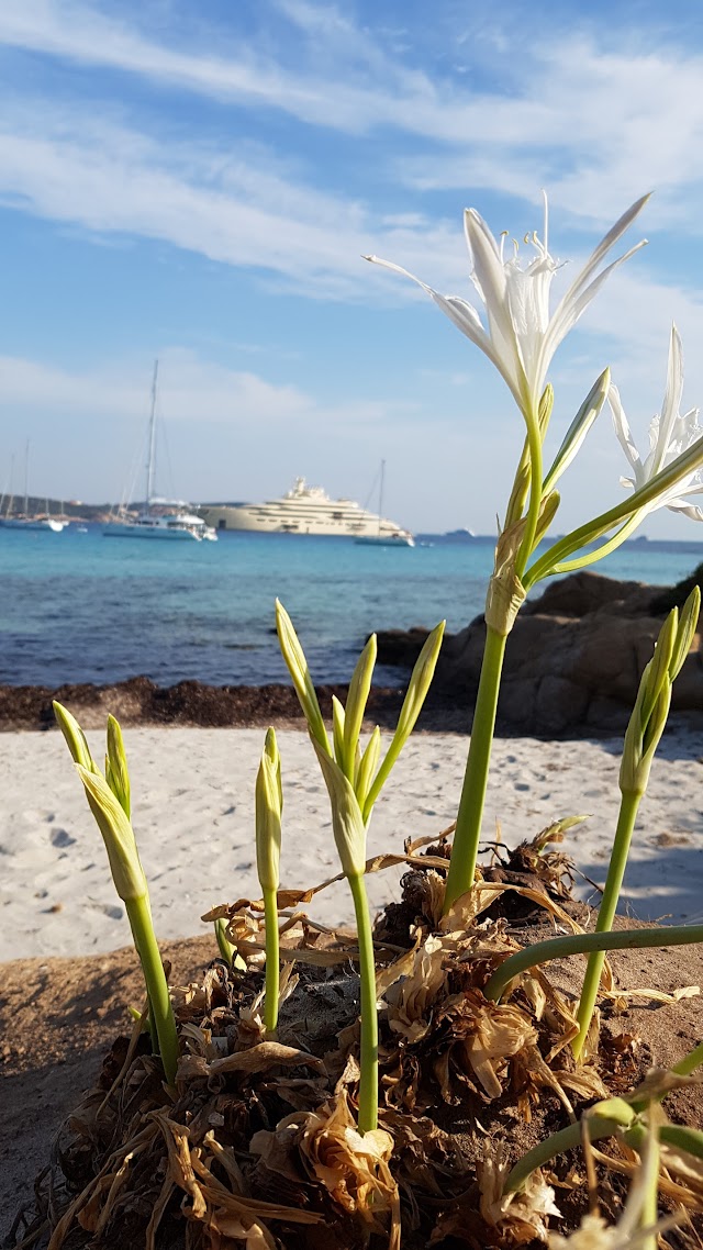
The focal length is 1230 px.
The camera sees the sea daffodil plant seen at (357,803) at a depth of 690 mm.
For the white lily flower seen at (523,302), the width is 127 mm.
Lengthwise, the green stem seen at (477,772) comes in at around 163 mm.
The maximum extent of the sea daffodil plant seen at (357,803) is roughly 275 mm.
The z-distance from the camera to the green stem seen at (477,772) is 705 mm.
